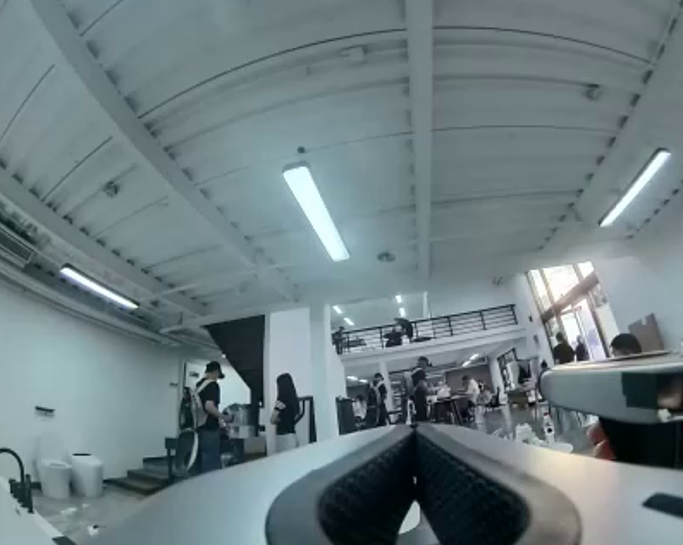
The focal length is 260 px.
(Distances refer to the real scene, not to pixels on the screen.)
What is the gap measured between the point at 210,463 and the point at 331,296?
2440 millimetres

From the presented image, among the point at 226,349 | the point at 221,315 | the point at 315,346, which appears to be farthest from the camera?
the point at 226,349

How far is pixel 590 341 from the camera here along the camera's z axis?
3.490 meters

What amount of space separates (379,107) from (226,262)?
2396 millimetres

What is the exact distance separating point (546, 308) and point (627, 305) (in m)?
1.598

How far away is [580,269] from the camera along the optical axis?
12.040 feet

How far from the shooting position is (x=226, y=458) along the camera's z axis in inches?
122.64

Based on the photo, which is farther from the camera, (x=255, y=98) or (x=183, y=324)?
(x=183, y=324)

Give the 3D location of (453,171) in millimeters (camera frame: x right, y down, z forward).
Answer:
(893, -883, 1993)

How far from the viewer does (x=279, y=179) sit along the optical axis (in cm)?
212.4

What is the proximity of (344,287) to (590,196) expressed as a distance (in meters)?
3.249

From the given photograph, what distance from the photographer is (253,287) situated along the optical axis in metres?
3.729

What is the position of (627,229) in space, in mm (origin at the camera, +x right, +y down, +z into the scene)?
(4208, -847, 2436)

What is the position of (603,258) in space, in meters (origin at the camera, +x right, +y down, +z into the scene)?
(3.946, -0.356, 2.719)

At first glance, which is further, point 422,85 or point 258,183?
point 258,183

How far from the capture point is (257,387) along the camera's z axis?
4847 millimetres

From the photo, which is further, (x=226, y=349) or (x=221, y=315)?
(x=226, y=349)

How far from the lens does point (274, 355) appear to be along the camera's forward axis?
3.682 metres

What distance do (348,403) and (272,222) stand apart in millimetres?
2964

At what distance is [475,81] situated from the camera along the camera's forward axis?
4.374 feet

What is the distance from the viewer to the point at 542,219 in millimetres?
2435

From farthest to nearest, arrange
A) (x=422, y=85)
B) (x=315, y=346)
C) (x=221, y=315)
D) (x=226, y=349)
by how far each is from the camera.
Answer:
(x=226, y=349), (x=221, y=315), (x=315, y=346), (x=422, y=85)

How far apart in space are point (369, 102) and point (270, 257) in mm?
2014
